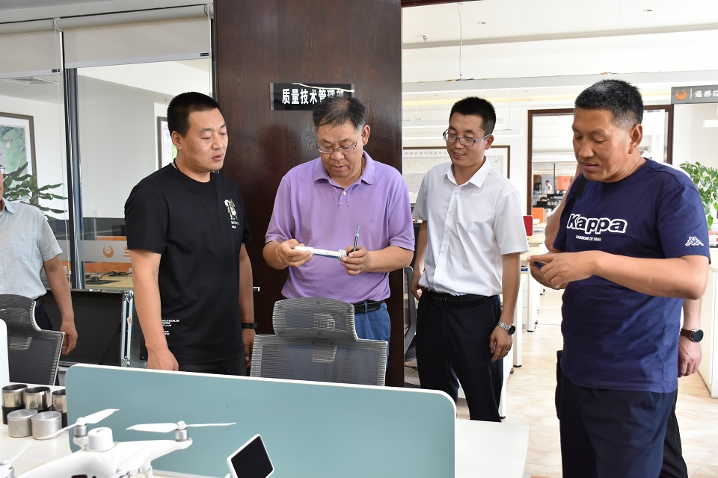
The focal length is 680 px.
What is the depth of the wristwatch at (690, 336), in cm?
250.0
